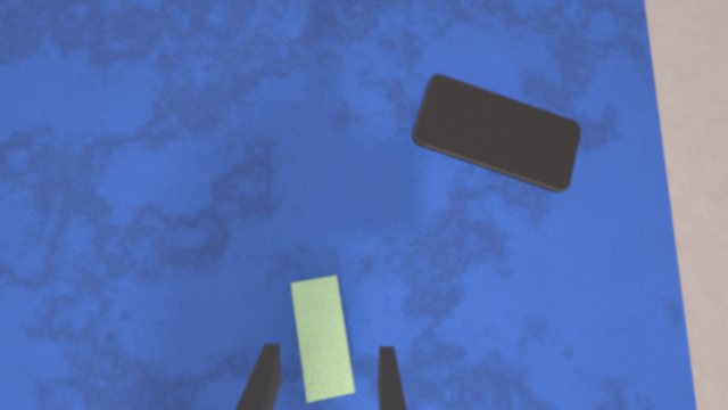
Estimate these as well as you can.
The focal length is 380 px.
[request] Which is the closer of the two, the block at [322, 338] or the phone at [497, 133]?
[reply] the block
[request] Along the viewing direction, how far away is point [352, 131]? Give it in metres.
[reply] 0.347 m
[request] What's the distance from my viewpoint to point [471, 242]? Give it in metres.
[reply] 0.337 m
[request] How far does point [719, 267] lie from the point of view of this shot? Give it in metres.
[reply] 1.278 m
